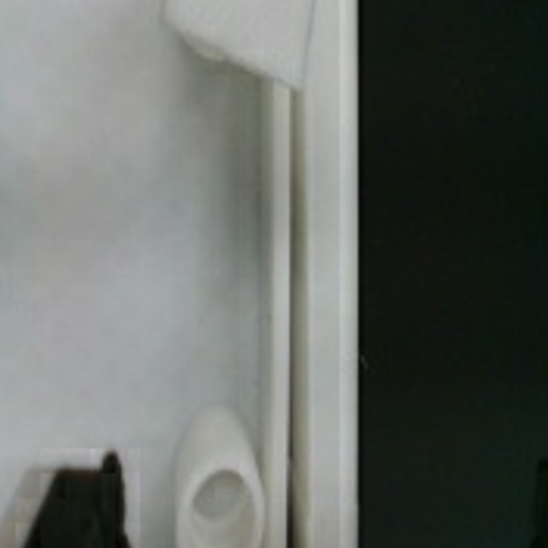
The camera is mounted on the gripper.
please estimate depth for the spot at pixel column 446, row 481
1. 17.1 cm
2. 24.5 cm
2
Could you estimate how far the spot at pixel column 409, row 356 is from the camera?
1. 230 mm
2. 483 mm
1
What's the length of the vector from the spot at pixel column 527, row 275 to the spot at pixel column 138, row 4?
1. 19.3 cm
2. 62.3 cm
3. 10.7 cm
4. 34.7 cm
1
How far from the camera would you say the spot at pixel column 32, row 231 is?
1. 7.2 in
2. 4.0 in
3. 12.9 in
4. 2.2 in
1
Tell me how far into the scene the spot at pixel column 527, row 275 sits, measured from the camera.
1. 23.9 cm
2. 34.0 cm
1
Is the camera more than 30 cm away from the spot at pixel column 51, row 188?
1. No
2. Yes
1
